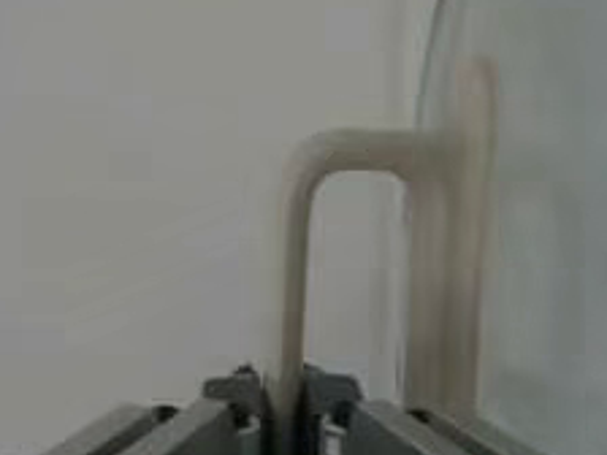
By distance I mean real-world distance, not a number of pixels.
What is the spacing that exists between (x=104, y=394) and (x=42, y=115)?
194 millimetres

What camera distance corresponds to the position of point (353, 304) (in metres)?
0.616

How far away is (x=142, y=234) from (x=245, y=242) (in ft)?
0.228

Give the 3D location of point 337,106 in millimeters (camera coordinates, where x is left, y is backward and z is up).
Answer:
(-22, -599, 82)

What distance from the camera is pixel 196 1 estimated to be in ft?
1.911

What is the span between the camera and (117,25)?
22.82 inches

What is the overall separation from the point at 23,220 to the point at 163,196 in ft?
0.315

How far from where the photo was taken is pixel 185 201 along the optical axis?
1.962 ft

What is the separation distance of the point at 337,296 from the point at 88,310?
0.169 m

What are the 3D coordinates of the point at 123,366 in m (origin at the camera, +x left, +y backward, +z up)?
(0.124, -0.608, -0.094)

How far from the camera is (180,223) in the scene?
599mm

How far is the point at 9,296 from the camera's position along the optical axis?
0.594 metres

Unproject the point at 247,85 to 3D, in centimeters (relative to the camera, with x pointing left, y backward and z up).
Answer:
(3.8, -59.2, 9.6)

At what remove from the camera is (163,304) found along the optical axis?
60.5cm

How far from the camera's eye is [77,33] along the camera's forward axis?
1.895 ft

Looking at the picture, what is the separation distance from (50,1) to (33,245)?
16.3 cm

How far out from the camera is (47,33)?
22.67 inches
